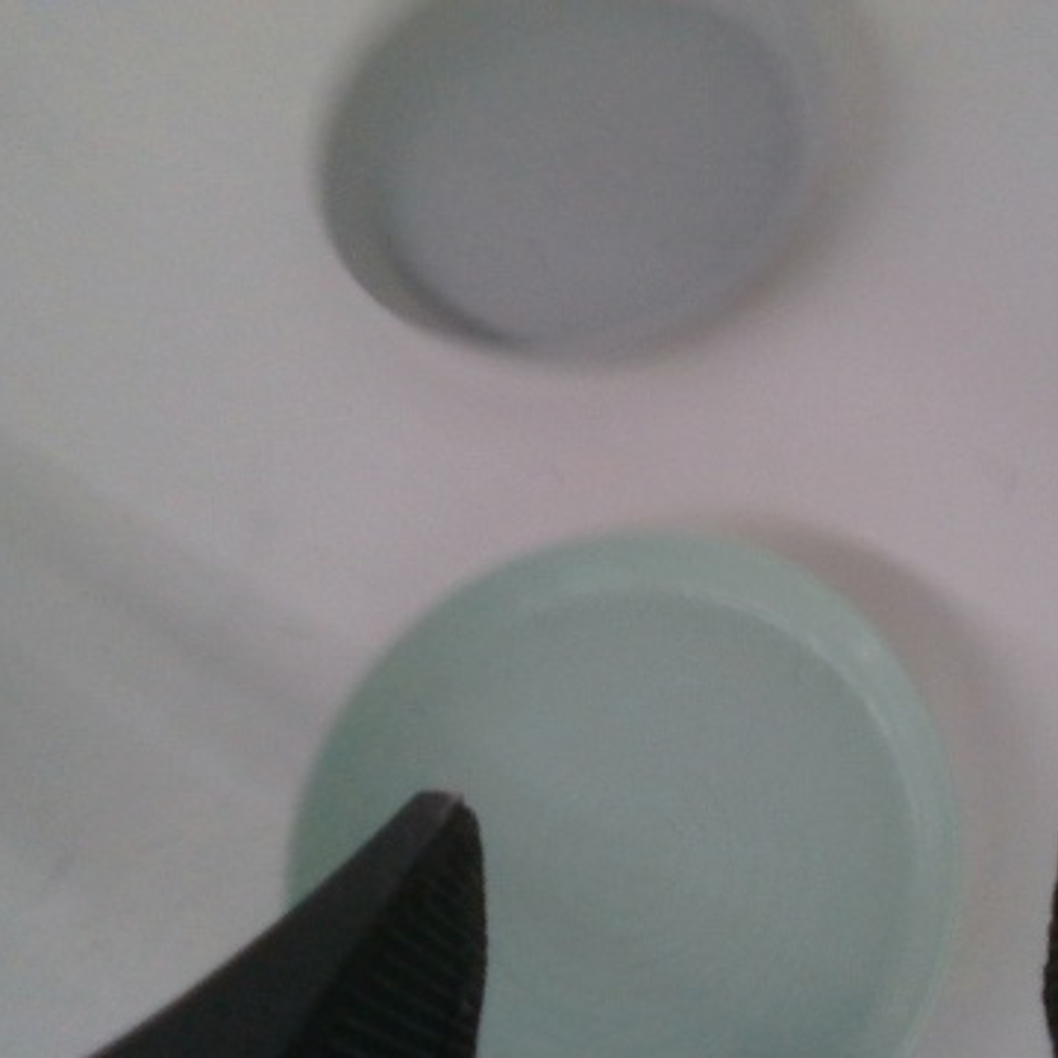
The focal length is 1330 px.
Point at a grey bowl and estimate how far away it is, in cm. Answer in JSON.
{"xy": [574, 168], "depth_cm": 48.1}
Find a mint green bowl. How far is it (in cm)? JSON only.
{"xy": [639, 794], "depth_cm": 37.3}
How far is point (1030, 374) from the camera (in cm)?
41.1
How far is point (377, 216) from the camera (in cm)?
49.1
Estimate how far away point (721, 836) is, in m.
0.36
